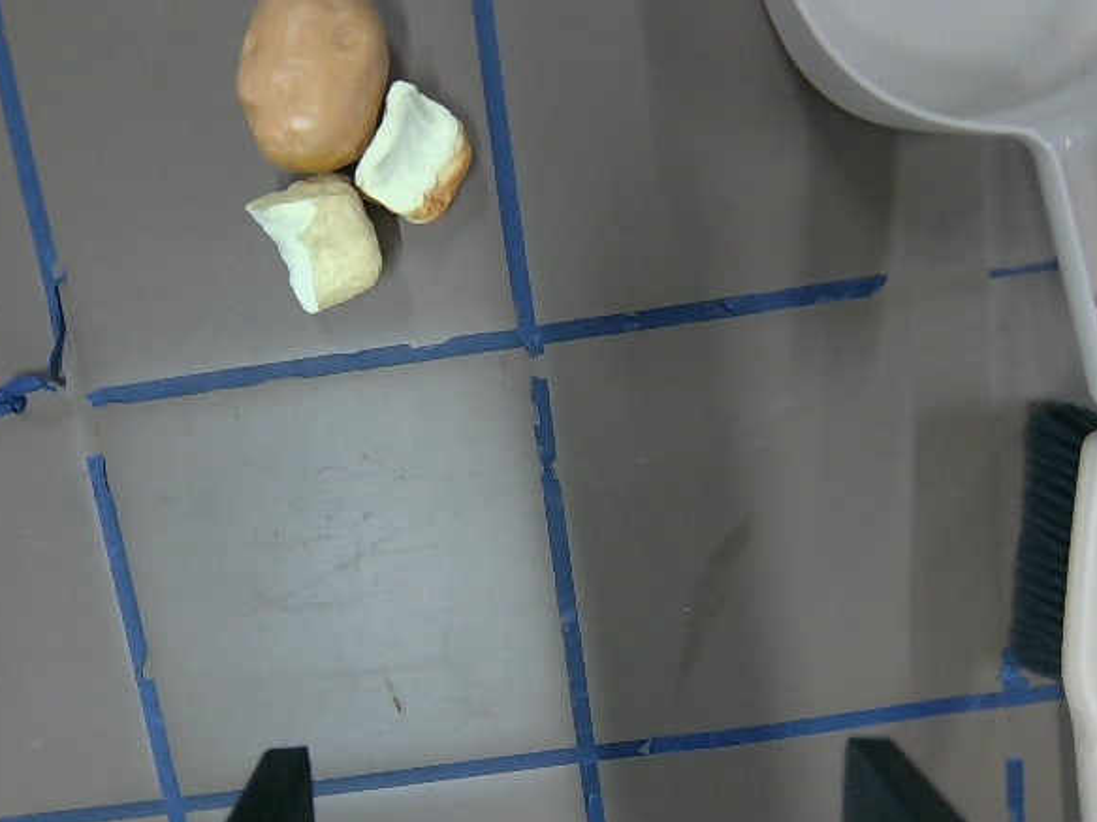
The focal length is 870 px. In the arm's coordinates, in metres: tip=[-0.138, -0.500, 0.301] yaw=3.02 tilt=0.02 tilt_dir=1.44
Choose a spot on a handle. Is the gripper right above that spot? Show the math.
Handle: at (1069, 155)
Where the gripper would land: (531, 482)
Offset right in the picture ~ 0.234 m
Offset up in the picture ~ 0.152 m
Picture right, in the arm's axes = (cos(yaw), sin(yaw)) = (cos(3.02), sin(3.02)) = (-0.993, 0.121)
Picture up, in the arm's axes = (-sin(yaw), cos(yaw)) = (-0.121, -0.993)
Move = offset right * picture right + offset up * picture up = 0.234 * (-0.993, 0.121) + 0.152 * (-0.121, -0.993) = (-0.251, -0.123) m
Target = tip + move = (-0.138, -0.500) + (-0.251, -0.123) = (-0.389, -0.623) m
Length of the move = sqrt((-0.251)**2 + (-0.123)**2) = 0.280 m
Lined up (within 0.02 m)? 0.280 >= 0.02, so no
